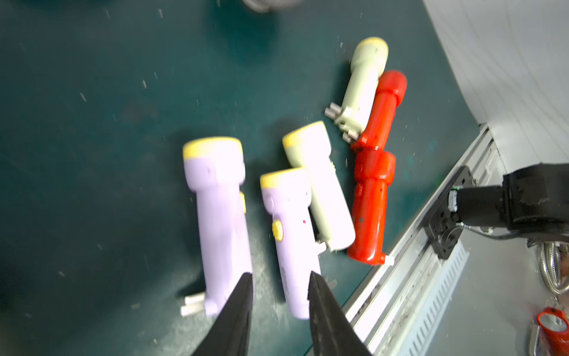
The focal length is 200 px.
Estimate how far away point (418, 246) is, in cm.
30.2
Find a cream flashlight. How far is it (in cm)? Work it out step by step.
Position in the image: (320, 184)
Edges: (301, 128), (342, 249)
Apparent size = sqrt((342 - 301)^2 + (249 - 128)^2) = 128 px
Real size ≈ 11.8 cm
Depth = focal length * real size / apparent size = 200 * 11.8 / 128 = 18.4 cm
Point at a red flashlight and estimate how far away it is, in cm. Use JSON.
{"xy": [372, 203], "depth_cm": 22.4}
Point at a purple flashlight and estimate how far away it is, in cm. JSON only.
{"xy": [218, 215], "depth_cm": 14.3}
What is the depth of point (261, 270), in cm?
18.7
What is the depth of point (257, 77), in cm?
21.6
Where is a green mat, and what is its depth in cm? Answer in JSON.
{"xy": [92, 123], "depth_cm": 14.5}
